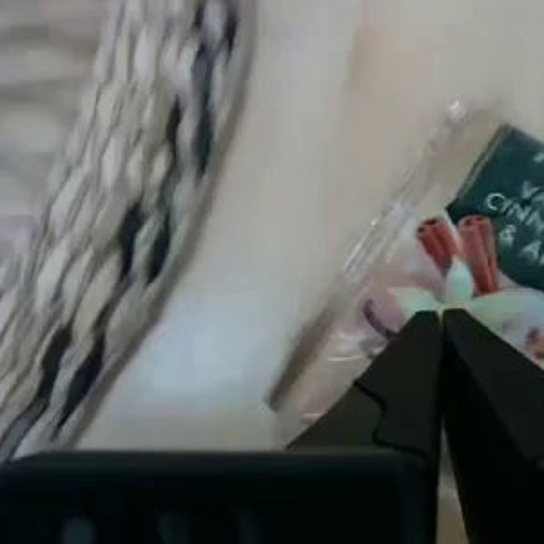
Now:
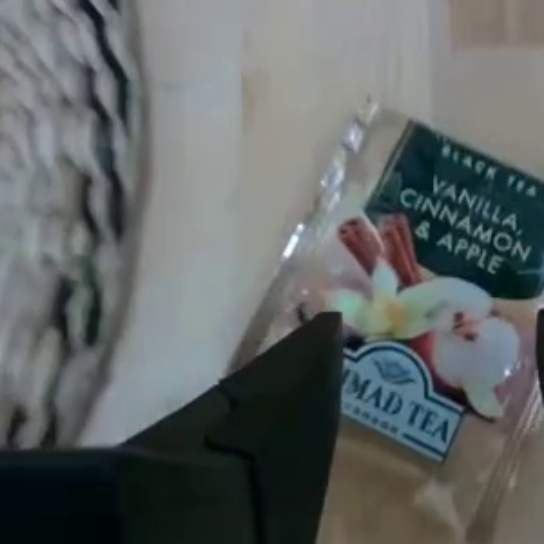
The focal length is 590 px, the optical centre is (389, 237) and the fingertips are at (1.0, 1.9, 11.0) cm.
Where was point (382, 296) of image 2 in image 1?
[455, 301]
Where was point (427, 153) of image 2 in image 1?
[519, 158]
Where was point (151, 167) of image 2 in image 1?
[245, 108]
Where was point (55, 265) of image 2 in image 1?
[130, 187]
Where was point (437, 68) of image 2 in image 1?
out of view
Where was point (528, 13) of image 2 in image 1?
out of view
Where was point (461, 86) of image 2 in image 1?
out of view
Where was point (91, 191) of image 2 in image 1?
[181, 118]
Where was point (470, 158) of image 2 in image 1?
out of view
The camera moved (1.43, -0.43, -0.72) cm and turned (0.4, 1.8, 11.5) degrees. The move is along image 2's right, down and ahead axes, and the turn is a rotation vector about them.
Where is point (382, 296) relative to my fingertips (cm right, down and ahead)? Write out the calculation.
In image 1: (455, 301)
Lens distortion: small
Without the rotation = (455, 301) rotated by (-0.4, -1.8, -11.5) degrees = (448, 292)
Disparity in x = 448 - 382 = 66 px
Pixels from centre = 448 - 389 = 59 px
Depth = (focal length × move right - pixels from centre × move ahead) / disparity = (590 × 1.43 - 59 × (-0.72)) / 66 = (843.7 - (-42.48)) / 66 = 886.18 / 66 = 13.4 cm
Right of the camera = (x - centre x) × depth / focal length = (382 - 389) × 13.4 / 590 = -0.2 cm
Down from the camera = (y - centre y) × depth / focal length = (296 - 237) × 13.4 / 590 = 1.3 cm
Offset = (right, down, depth) - fingertips = (-0.2, 1.3, 13.4) - (1.0, 1.9, 11.0) = (-1.2, -0.6, 2.4) cm
Between the fingers? no
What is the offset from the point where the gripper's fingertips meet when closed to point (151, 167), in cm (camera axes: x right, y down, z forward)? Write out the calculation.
In image 1: (245, 108)
Lens distortion: small
Without the rotation = (245, 108) rotated by (-0.4, -1.8, -11.5) degrees = (203, 145)
Disparity in x = 203 - 151 = 52 px
Pixels from centre = 203 - 389 = -186 px
Depth = (focal length × move right - pixels from centre × move ahead) / disparity = (590 × 1.43 - (-186) × (-0.72)) / 52 = (843.7 - 133.92) / 52 = 709.78 / 52 = 13.6 cm
Right of the camera = (x - centre x) × depth / focal length = (151 - 389) × 13.6 / 590 = -5.5 cm
Down from the camera = (y - centre y) × depth / focal length = (167 - 237) × 13.6 / 590 = -1.6 cm
Offset = (right, down, depth) - fingertips = (-5.5, -1.6, 13.6) - (1.0, 1.9, 11.0) = (-6.5, -3.5, 2.6) cm
Between the fingers? no
